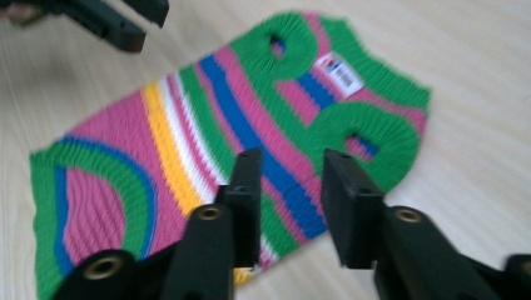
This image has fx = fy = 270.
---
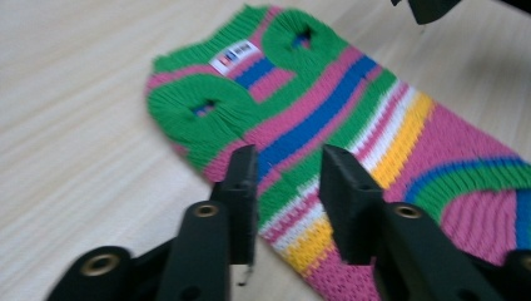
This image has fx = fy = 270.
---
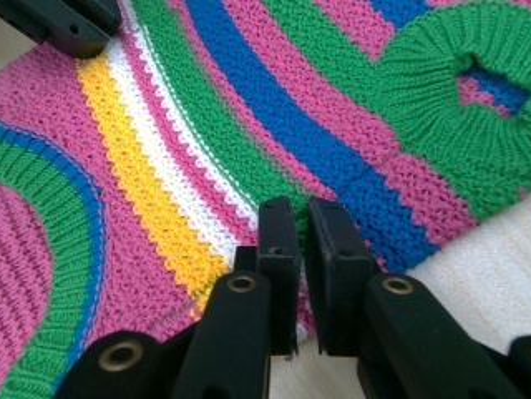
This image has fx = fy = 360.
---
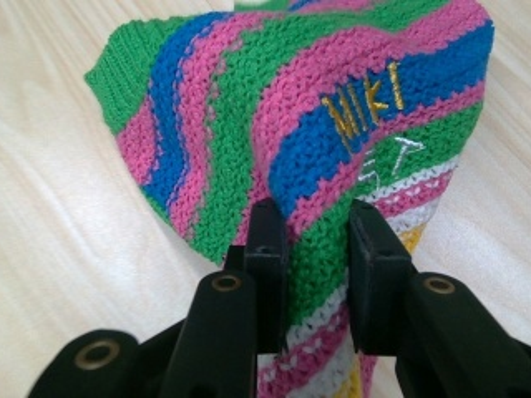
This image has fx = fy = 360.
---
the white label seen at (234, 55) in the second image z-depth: 206 millimetres
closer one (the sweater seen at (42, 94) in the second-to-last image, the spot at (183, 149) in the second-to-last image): the spot at (183, 149) in the second-to-last image
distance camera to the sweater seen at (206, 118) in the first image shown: 197 millimetres
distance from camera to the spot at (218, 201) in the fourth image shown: 116 millimetres
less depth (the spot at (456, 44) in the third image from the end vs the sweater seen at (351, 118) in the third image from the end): the sweater seen at (351, 118) in the third image from the end
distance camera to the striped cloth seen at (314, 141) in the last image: 85 millimetres
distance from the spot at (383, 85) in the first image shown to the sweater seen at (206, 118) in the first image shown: 124 millimetres
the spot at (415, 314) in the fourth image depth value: 62 millimetres
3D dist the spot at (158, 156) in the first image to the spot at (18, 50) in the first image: 228 millimetres
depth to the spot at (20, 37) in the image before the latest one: 177 millimetres
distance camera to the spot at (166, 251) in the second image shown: 67 millimetres
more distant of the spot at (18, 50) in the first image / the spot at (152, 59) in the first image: the spot at (18, 50) in the first image
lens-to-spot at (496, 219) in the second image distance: 163 millimetres
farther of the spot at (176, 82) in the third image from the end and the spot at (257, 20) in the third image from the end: the spot at (257, 20) in the third image from the end
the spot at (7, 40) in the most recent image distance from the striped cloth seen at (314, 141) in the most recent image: 184 millimetres
